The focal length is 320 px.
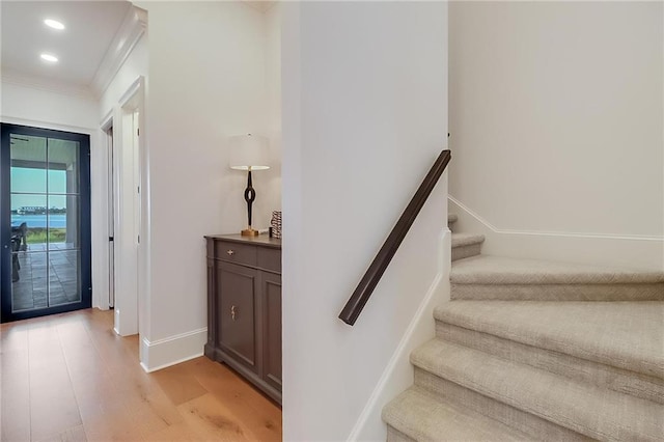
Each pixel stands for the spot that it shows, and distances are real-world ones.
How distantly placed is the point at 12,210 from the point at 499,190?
16.3 ft

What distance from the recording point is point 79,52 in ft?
10.5

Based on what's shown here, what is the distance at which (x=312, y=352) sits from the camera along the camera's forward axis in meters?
1.23

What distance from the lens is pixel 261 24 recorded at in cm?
297

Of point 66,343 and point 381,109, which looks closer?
point 381,109

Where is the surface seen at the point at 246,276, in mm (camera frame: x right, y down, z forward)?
(-580, 376, 2178)

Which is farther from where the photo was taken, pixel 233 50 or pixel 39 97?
pixel 39 97

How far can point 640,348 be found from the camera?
3.88 ft

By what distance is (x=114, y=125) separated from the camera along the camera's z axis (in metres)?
3.26

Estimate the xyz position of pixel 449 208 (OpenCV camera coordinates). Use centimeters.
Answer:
(101, -11, 275)

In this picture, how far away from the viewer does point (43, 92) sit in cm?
376

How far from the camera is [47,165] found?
378 cm

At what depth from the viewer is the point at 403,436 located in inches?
54.2

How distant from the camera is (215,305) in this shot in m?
2.54

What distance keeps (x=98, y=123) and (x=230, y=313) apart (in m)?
3.38

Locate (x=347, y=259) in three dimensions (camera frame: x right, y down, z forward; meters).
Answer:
(0.06, 0.16, 1.33)

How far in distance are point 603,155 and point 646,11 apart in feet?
2.71

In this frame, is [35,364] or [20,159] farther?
[20,159]

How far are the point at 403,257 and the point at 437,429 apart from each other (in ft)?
2.35

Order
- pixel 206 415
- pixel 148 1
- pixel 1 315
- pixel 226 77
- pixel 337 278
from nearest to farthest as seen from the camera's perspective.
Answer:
pixel 337 278, pixel 206 415, pixel 148 1, pixel 226 77, pixel 1 315

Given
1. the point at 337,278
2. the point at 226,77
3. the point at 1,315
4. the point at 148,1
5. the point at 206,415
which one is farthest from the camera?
the point at 1,315

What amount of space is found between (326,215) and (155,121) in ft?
6.11

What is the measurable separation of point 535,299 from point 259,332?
5.39 feet
